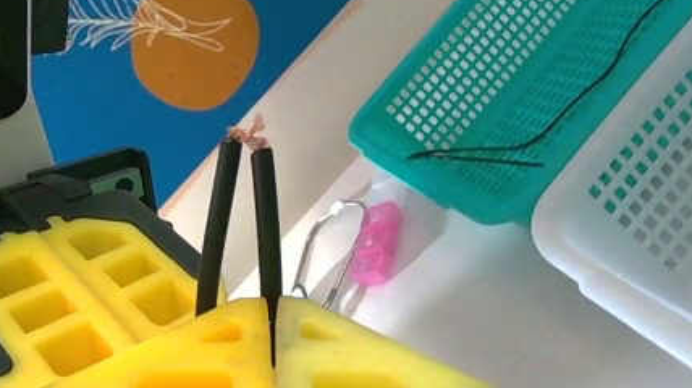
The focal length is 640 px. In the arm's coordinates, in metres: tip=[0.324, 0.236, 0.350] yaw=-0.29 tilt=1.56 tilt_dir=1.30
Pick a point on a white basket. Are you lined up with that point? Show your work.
White basket: pixel (665, 214)
Where the gripper would land, going straight down: below the image
Offset right in the image ≈ 0.063 m
Offset up in the image ≈ 0.247 m
Image right, in the arm's axes = (cos(yaw), sin(yaw)) = (cos(-0.29), sin(-0.29)) = (0.958, -0.286)
Image up, in the arm's axes = (-sin(yaw), cos(yaw)) = (0.286, 0.958)
Move = offset right × image right + offset up × image up = 0.063 × (0.958, -0.286) + 0.247 × (0.286, 0.958) = (0.131, 0.219) m
New position = tip + move = (0.324, 0.236) + (0.131, 0.219) = (0.455, 0.455) m
Distance to move = √(0.131² + 0.219²) = 0.255 m
Lined up (within 0.02 m)? 0.255 ≥ 0.02, so no
